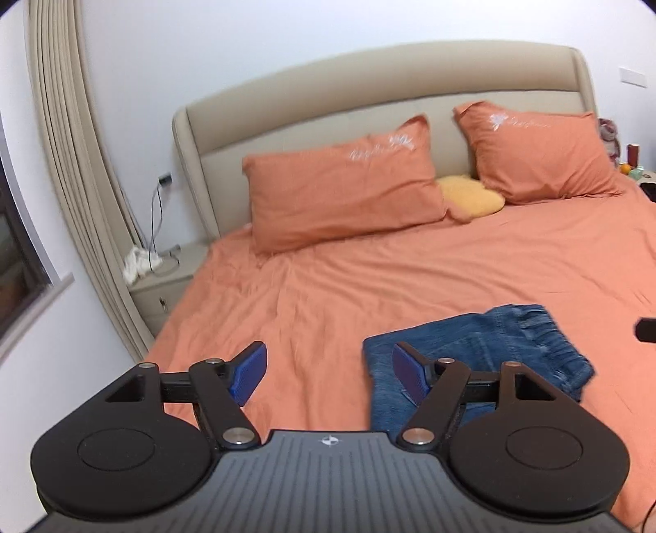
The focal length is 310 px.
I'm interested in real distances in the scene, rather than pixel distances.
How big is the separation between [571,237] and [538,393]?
2.850ft

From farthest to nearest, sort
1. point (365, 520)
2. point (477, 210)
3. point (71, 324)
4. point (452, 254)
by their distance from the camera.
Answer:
point (71, 324), point (477, 210), point (452, 254), point (365, 520)

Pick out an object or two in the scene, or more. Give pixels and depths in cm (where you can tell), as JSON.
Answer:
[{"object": "nightstand", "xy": [164, 287], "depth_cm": 125.5}, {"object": "beige curtain", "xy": [74, 164]}, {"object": "small yellow cushion", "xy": [472, 197], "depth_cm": 93.5}, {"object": "beige headboard", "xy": [369, 86], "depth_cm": 104.2}]

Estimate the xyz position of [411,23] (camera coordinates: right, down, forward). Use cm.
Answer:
(35.5, -110.9, 98.0)

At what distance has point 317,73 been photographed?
41.20 inches

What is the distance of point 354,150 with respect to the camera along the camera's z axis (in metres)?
0.979

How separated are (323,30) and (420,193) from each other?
88.6 cm

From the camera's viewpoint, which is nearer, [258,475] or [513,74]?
[258,475]

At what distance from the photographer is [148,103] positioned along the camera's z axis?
1.226 m

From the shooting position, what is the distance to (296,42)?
1072mm

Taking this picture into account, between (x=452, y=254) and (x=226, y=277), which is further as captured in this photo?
(x=226, y=277)

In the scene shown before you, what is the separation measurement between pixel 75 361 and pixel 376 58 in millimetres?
1928

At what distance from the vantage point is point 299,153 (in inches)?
41.89

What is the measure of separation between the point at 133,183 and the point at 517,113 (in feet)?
6.358

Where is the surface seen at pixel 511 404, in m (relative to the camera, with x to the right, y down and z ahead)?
(0.047, 0.034, 0.066)

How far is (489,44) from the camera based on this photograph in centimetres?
90.1

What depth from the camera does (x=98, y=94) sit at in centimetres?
119.2

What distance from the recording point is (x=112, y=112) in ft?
4.092
